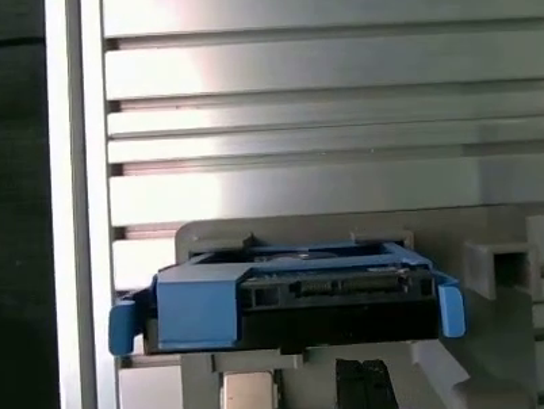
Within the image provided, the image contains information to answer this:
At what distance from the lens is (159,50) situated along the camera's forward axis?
1.121 feet

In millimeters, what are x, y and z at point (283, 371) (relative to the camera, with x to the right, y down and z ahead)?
(8, 101, 332)

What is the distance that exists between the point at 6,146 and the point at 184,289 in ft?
3.84

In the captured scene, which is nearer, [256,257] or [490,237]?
[256,257]

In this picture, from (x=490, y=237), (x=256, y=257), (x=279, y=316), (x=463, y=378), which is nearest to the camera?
(x=279, y=316)

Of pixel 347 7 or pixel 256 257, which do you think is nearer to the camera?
pixel 256 257

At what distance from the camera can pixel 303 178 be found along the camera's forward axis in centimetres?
33.5

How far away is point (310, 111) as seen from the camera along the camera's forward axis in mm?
334

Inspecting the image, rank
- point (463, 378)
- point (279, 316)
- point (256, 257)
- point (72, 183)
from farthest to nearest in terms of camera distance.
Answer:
point (72, 183)
point (256, 257)
point (463, 378)
point (279, 316)

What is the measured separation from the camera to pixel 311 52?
1.091ft

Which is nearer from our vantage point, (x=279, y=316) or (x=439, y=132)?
(x=279, y=316)

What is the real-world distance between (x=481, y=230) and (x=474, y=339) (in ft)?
0.22

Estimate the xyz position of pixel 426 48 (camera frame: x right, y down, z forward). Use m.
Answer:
(0.098, -0.099, 0.326)

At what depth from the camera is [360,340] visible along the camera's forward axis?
0.18 metres

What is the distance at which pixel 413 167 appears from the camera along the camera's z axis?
32.9 centimetres

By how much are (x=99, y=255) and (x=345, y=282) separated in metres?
0.21

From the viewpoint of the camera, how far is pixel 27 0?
47.39 inches

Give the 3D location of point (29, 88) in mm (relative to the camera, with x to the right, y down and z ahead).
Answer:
(-522, -252, 1200)

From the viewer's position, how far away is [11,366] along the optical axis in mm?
1214

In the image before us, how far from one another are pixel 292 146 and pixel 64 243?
0.505 feet

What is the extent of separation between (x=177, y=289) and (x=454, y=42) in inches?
9.52

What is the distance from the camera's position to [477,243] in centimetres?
31.0

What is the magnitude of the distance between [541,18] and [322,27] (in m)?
0.14
